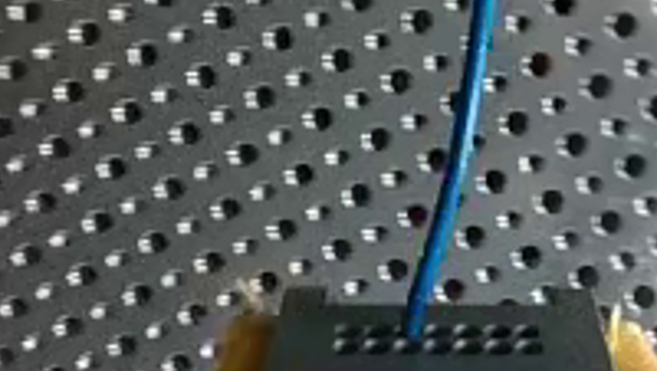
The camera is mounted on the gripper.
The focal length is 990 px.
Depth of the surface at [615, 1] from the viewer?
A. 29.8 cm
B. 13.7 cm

A

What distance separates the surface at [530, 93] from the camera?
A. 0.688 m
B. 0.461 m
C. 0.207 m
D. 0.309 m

D

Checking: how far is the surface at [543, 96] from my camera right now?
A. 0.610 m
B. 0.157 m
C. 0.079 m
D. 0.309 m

D

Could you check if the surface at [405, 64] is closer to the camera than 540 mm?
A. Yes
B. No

A

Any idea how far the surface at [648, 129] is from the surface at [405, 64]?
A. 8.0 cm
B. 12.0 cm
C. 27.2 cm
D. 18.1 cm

A

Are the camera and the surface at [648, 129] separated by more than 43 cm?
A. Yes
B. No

B

